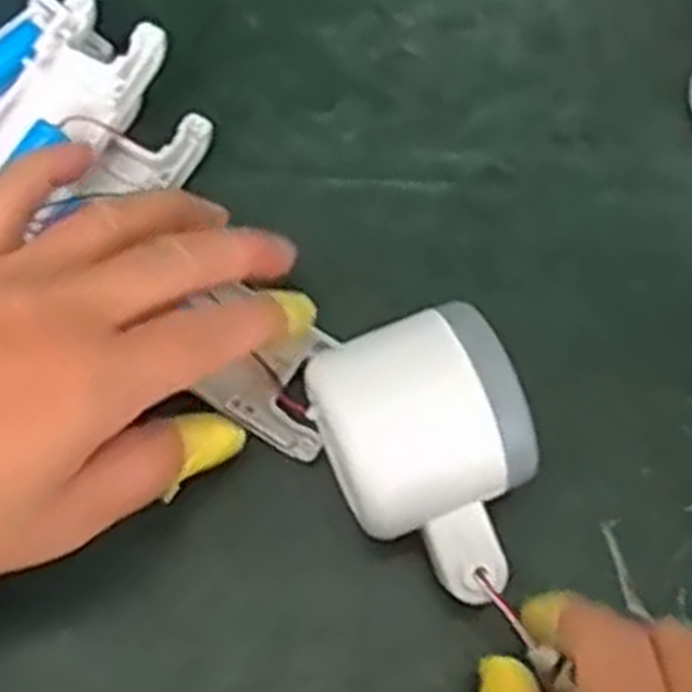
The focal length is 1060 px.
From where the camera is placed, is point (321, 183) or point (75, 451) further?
point (321, 183)

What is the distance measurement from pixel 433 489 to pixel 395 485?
0.011 m

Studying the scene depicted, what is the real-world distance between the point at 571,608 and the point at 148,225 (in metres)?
0.164

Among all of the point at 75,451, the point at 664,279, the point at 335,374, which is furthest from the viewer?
the point at 664,279

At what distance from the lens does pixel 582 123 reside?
15.46 inches

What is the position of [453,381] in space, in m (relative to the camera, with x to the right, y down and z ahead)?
(0.032, 0.010, 0.307)

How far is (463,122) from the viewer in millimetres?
391

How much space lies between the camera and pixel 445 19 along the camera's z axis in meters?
0.405

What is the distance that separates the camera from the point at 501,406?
0.310m

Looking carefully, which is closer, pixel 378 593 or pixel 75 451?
pixel 75 451

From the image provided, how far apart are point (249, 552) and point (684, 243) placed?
187 mm

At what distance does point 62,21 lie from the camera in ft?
1.224

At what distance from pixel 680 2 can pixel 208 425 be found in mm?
248

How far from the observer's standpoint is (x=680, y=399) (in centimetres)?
35.6

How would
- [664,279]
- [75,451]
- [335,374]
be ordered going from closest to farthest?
[75,451]
[335,374]
[664,279]

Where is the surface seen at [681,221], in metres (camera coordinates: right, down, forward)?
(0.123, -0.046, 0.380)

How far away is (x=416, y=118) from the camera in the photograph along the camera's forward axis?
39.0 cm

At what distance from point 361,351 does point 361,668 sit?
0.317 ft

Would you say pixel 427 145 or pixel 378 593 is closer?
pixel 378 593

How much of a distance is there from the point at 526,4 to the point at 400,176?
91mm

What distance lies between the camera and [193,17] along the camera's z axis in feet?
1.332

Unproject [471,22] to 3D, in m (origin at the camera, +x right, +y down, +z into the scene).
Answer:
(0.049, -0.126, 0.403)

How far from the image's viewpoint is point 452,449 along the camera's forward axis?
12.13 inches
